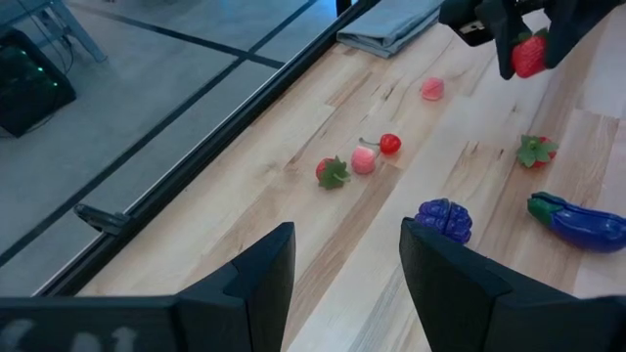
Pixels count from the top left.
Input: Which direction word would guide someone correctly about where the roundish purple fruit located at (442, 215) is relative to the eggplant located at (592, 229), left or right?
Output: Left
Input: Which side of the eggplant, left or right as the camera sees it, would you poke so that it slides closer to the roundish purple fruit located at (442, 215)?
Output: Right
